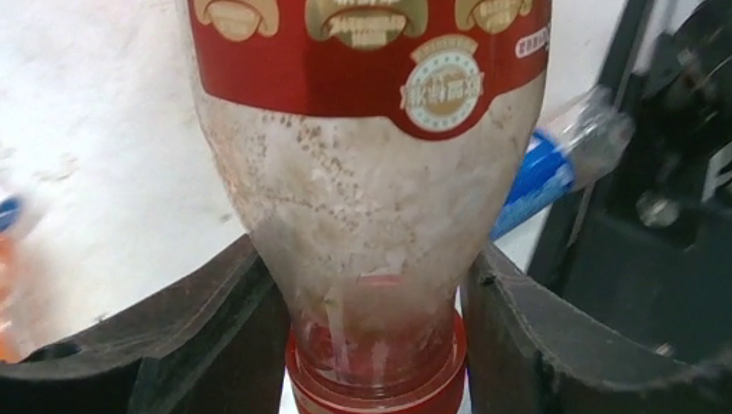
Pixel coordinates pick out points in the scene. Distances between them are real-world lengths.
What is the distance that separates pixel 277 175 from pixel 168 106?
1.208 ft

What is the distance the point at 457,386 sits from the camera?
0.428ft

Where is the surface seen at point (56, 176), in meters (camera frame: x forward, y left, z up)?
(0.403, 0.197, 0.020)

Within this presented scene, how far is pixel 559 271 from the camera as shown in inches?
17.03

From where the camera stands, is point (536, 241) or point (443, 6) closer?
point (443, 6)

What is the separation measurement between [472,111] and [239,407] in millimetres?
58

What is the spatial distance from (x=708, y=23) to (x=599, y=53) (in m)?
0.142

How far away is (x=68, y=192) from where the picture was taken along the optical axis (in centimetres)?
40.0

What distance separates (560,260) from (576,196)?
0.052 m

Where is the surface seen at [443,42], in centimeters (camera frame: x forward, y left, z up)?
(8.1, -1.0, 2.2)

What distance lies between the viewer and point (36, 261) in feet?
1.251

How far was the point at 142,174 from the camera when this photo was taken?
412 mm

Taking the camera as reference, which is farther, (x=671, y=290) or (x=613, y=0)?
(x=613, y=0)

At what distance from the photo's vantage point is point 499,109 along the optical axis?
91mm

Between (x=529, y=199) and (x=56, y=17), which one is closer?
(x=529, y=199)

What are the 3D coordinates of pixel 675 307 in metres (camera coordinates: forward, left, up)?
(0.429, -0.218, -0.070)

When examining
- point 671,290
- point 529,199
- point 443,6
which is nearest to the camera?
point 443,6

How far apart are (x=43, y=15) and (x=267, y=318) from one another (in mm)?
427

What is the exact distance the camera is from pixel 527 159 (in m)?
0.391

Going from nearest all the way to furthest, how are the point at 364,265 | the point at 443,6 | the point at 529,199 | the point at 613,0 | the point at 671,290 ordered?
the point at 443,6 → the point at 364,265 → the point at 529,199 → the point at 671,290 → the point at 613,0

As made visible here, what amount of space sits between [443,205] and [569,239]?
0.371m

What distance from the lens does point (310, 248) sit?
0.333 ft

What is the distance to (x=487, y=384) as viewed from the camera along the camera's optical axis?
100 mm
